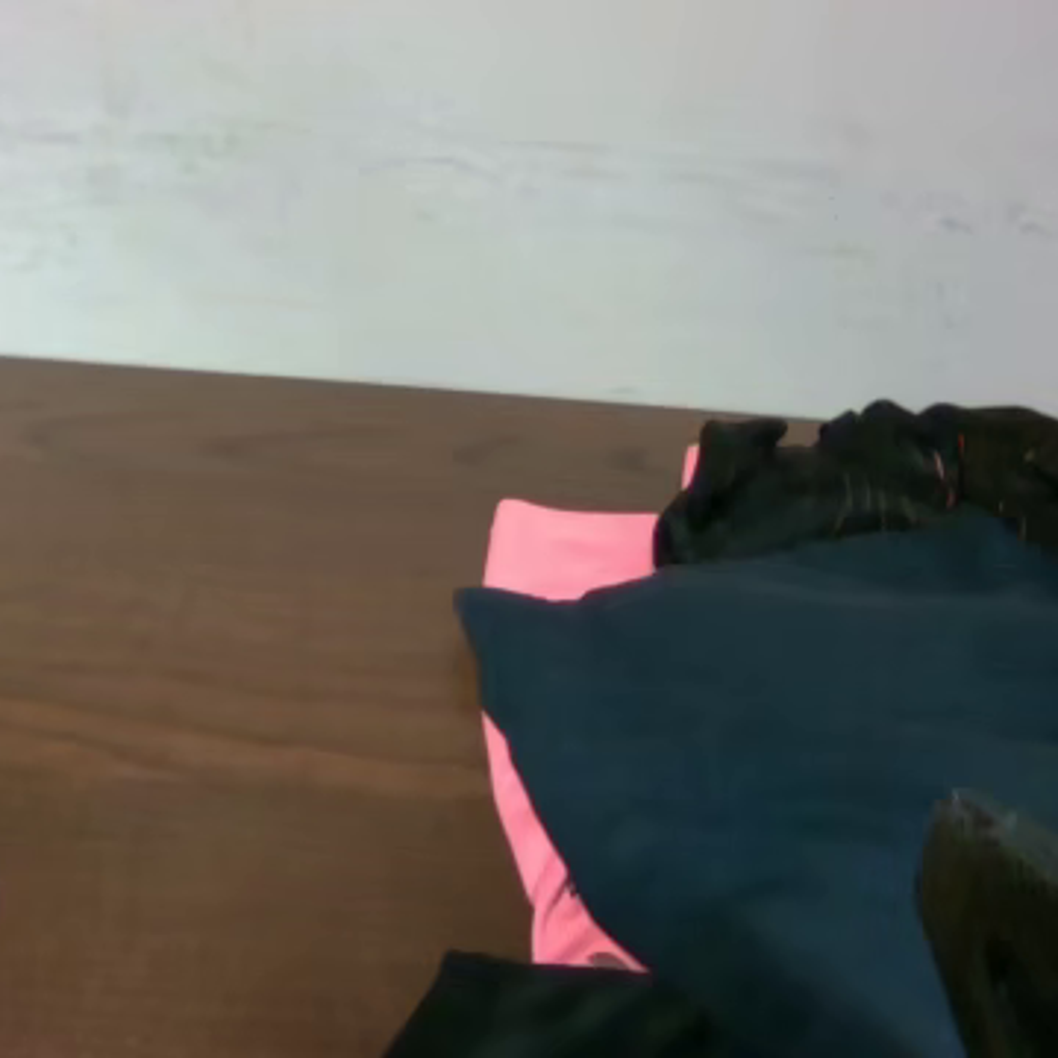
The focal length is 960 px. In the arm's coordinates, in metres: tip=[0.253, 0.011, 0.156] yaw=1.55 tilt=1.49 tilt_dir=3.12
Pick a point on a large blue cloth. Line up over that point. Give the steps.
Large blue cloth: pixel (924, 736)
Going straight down, the gripper lands: below the picture
Offset right in the picture ≈ 0.152 m
Offset up in the picture ≈ 0.160 m
Picture right, in the arm's axes = (cos(yaw), sin(yaw)) = (cos(1.55), sin(1.55)) = (0.021, 1.000)
Picture up, in the arm's axes = (-sin(yaw), cos(yaw)) = (-1.000, 0.021)
Move = offset right · picture right + offset up · picture up = 0.152 · (0.021, 1.000) + 0.160 · (-1.000, 0.021) = (-0.157, 0.155) m
Goal = tip + move = (0.253, 0.011) + (-0.157, 0.155) = (0.096, 0.166) m
Length of the move = √((-0.157)² + 0.155²) = 0.221 m
Lined up to begin with (within 0.02 m)? 0.221 ≥ 0.02, so no
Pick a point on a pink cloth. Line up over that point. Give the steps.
Pink cloth: pixel (556, 586)
Going straight down, the gripper lands: below the picture
Offset right in the picture ≈ 0.053 m
Offset up in the picture ≈ 0.289 m
Picture right, in the arm's axes = (cos(yaw), sin(yaw)) = (cos(1.55), sin(1.55)) = (0.021, 1.000)
Picture up, in the arm's axes = (-sin(yaw), cos(yaw)) = (-1.000, 0.021)
Move = offset right · picture right + offset up · picture up = 0.053 · (0.021, 1.000) + 0.289 · (-1.000, 0.021) = (-0.288, 0.059) m
Goal = tip + move = (0.253, 0.011) + (-0.288, 0.059) = (-0.035, 0.070) m
Length of the move = √((-0.288)² + 0.059²) = 0.294 m
Lined up to begin with (within 0.02 m)? 0.294 ≥ 0.02, so no
